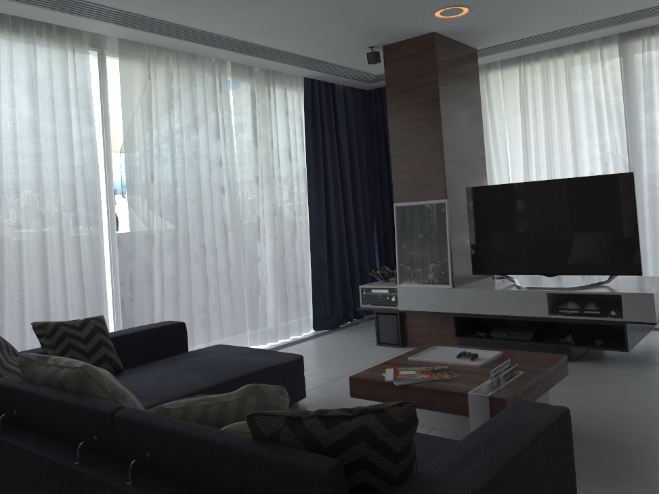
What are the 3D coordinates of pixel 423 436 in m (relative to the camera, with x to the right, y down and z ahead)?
(0.34, 0.69, 2.25)

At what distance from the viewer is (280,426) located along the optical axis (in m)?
1.46

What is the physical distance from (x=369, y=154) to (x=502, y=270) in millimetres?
2654

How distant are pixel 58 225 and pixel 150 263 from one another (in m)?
0.73

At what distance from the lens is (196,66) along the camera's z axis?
4.96m

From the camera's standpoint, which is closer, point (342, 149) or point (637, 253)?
point (637, 253)

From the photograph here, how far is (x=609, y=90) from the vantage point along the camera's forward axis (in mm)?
5295

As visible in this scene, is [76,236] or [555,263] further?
[555,263]

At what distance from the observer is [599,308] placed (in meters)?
4.08

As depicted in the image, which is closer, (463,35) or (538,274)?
(538,274)

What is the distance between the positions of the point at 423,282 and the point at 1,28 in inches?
139

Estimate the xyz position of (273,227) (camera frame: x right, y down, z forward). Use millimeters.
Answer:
(-522, -188, 5562)

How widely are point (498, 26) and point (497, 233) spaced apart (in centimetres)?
165

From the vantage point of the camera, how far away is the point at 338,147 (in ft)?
20.9

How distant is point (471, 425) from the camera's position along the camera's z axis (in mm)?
2598

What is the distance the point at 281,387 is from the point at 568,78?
15.6ft

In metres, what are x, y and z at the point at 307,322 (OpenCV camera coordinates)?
(-0.22, 0.73, 5.94)

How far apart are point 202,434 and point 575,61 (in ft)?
17.0

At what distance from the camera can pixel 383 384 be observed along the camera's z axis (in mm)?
2872

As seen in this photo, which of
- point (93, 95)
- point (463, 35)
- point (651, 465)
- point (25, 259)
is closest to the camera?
point (651, 465)

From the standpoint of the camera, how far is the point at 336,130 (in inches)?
251

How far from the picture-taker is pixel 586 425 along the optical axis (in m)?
3.07

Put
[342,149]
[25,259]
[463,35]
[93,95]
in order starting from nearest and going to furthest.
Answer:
1. [25,259]
2. [93,95]
3. [463,35]
4. [342,149]
